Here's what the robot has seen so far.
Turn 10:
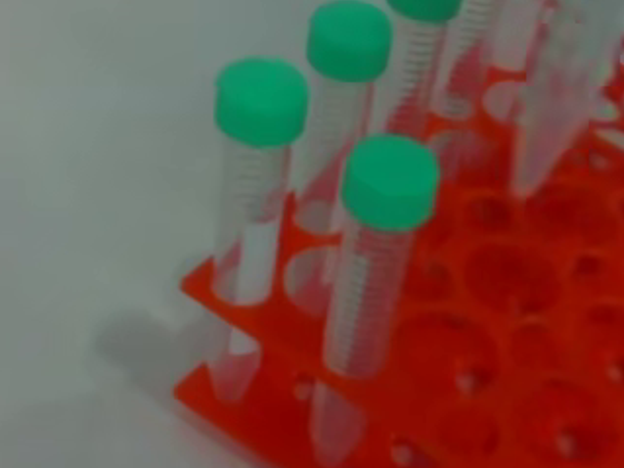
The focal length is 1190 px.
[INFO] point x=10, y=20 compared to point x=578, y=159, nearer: point x=578, y=159
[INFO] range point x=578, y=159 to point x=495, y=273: 0.060 m
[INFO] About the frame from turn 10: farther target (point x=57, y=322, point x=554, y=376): point x=57, y=322
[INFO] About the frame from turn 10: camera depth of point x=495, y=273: 0.345 m
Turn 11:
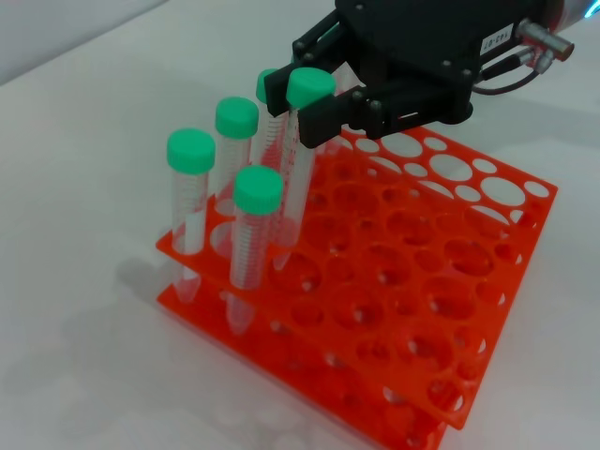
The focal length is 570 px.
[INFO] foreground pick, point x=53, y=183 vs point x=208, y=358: point x=208, y=358
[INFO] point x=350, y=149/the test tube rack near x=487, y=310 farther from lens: point x=350, y=149
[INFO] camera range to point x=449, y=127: 0.496 m
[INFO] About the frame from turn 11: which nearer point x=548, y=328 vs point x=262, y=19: point x=548, y=328
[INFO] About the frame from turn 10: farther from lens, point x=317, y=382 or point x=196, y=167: point x=196, y=167
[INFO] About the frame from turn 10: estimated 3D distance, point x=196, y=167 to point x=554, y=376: 0.160 m
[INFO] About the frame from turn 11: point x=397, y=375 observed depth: 0.260 m
